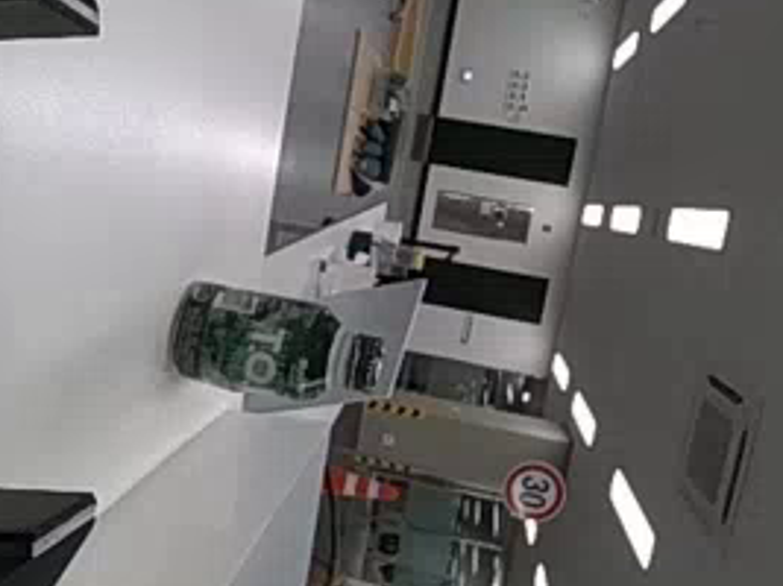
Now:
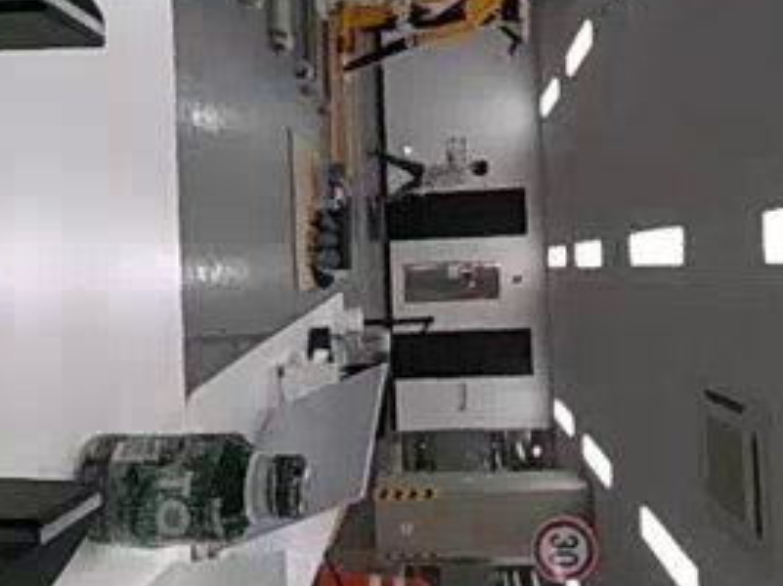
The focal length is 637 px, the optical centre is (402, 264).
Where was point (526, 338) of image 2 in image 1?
[542, 287]
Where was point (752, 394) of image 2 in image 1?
[755, 390]
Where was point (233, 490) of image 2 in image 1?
[318, 356]
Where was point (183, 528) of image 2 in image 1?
[268, 379]
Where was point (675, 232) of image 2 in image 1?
[720, 216]
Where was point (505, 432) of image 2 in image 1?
[500, 372]
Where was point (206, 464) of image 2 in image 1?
[299, 327]
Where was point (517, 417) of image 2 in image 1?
[515, 361]
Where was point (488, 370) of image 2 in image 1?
[498, 311]
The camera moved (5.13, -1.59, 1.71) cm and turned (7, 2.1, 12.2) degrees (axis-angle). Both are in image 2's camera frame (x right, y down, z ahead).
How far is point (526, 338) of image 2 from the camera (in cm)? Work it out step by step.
In image 1: (542, 287)
Lens distortion: small
With the camera's turn undone = (542, 287) rotated by (-7, -2.1, -12.2) degrees = (529, 337)
Disparity in x = 529 - 526 = 3 px, too small to triangulate
Depth by eye ≈ 750.9 cm
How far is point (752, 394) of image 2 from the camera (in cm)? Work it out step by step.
In image 1: (755, 390)
Lens distortion: small
With the camera's turn undone = (755, 390) rotated by (-7, -2.1, -12.2) degrees = (760, 393)
Disparity in x = 760 - 752 = 8 px, too small to triangulate
Depth by eye ≈ 324.8 cm
